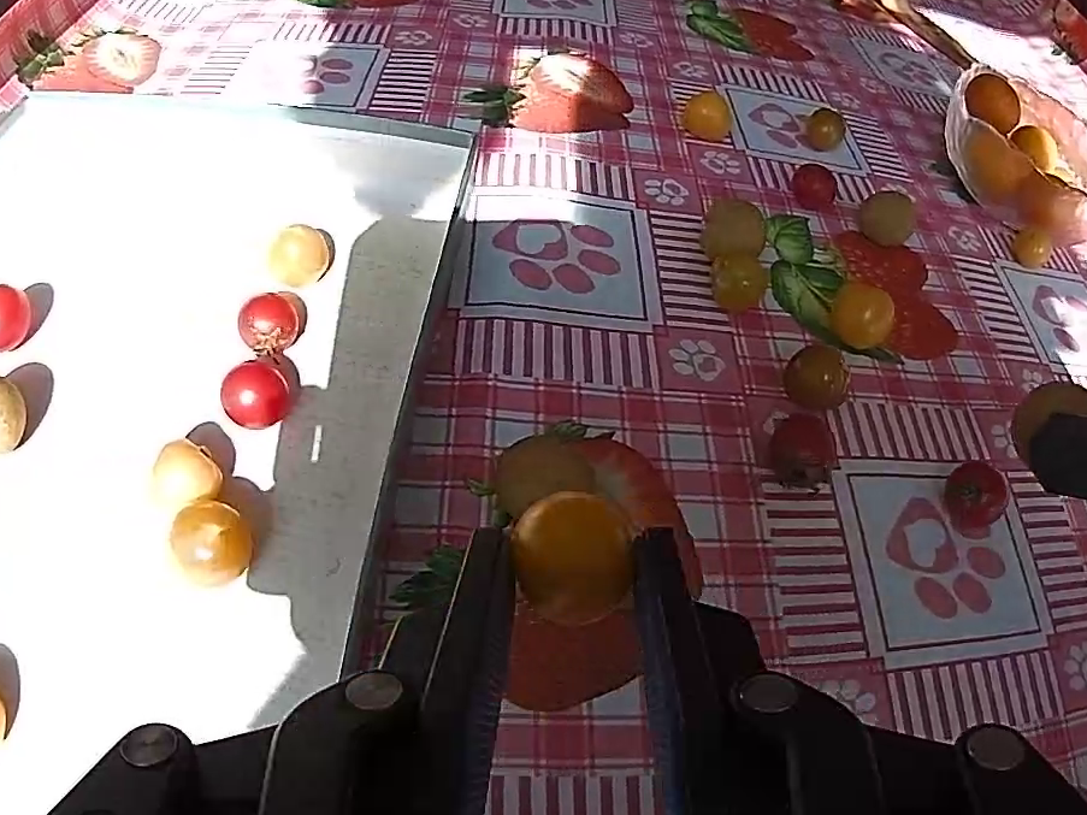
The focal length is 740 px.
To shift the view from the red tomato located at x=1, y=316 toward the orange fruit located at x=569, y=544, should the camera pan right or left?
right
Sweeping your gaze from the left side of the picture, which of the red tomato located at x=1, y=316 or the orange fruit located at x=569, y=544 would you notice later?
the orange fruit
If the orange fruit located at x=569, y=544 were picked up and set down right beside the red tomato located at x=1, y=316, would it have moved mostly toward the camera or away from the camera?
away from the camera
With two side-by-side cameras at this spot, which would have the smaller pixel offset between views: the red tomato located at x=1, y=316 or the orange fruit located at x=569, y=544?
the red tomato
